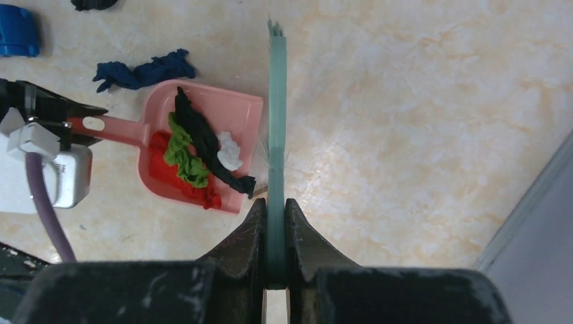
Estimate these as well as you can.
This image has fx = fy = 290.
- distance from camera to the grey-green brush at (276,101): 162 mm.
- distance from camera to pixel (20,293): 445 mm.
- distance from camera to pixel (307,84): 381 mm.
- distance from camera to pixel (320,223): 425 mm.
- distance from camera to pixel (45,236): 430 mm.
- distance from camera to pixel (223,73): 377 mm.
